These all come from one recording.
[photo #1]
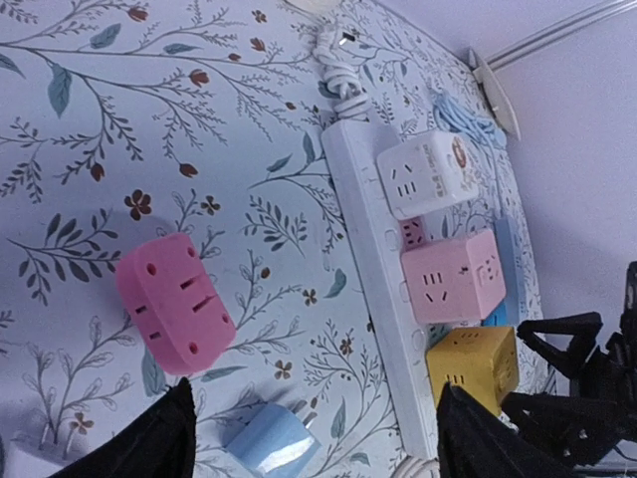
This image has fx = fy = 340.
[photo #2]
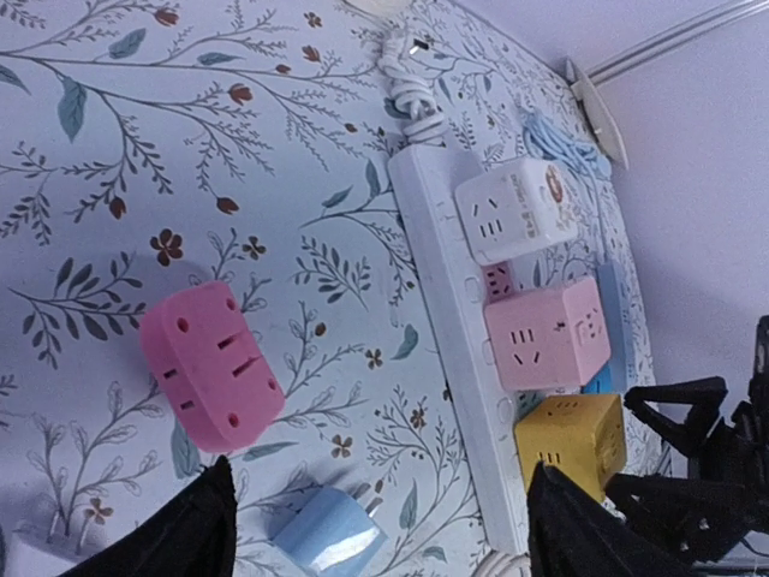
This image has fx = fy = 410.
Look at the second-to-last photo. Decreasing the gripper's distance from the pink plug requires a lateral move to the left.
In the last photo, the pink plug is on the left.
